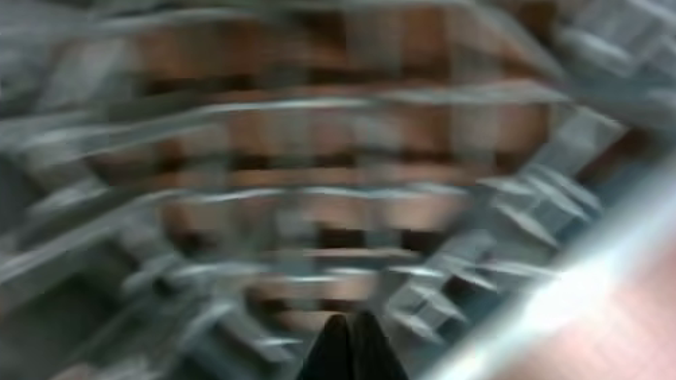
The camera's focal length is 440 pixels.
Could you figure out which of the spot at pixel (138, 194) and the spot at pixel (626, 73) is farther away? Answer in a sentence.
Between the spot at pixel (138, 194) and the spot at pixel (626, 73), the greater distance from the camera belongs to the spot at pixel (138, 194).
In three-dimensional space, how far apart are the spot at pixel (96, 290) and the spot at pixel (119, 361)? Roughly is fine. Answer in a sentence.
Going straight from the spot at pixel (96, 290) to the spot at pixel (119, 361) covers 4 centimeters.
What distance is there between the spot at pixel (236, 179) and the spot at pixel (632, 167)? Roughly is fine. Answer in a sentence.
The vector from the spot at pixel (236, 179) to the spot at pixel (632, 167) has a length of 17 centimeters.
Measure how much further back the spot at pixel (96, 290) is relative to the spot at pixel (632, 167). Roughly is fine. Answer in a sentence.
The distance from the camera to the spot at pixel (96, 290) minus the distance to the spot at pixel (632, 167) comes out to 3 centimeters.
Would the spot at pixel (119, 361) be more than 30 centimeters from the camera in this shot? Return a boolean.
False
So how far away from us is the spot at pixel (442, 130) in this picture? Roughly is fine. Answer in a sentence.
The camera is separated from the spot at pixel (442, 130) by 18 centimeters.
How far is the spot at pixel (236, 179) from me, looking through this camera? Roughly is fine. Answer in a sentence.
The spot at pixel (236, 179) is at a depth of 20 centimeters.
